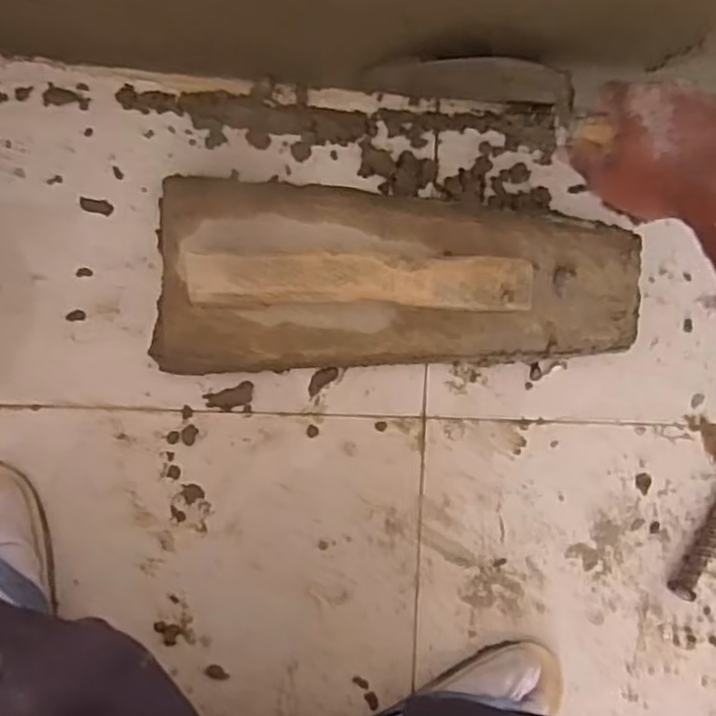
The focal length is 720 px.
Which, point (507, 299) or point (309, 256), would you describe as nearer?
point (309, 256)

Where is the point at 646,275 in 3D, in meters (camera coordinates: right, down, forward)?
(0.268, -0.076, 0.668)

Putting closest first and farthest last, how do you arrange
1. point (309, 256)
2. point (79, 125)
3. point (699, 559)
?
point (309, 256)
point (79, 125)
point (699, 559)

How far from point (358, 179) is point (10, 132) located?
287mm

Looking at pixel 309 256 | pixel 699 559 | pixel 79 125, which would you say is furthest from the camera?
pixel 699 559

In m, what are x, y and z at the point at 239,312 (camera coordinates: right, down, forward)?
(-0.097, -0.037, 0.584)

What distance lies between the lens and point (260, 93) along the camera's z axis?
1.979ft

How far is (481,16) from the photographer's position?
0.506 m

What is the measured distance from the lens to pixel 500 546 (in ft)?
2.128

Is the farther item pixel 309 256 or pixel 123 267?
pixel 123 267

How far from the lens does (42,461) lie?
58.7 centimetres

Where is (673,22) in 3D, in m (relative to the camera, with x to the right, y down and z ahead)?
(0.221, -0.235, 0.502)

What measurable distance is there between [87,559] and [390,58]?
468 mm

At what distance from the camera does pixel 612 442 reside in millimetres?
664

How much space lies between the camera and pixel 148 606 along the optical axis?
1.961ft

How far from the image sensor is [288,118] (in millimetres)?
607

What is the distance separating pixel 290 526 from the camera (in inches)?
24.37

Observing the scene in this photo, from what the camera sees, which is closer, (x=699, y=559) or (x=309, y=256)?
(x=309, y=256)

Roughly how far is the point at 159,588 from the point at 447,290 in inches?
13.51

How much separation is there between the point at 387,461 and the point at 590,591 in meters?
0.228

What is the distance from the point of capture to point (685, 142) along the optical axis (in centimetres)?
45.2

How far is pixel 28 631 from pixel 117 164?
0.386 meters

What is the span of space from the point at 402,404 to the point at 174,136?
0.299 metres
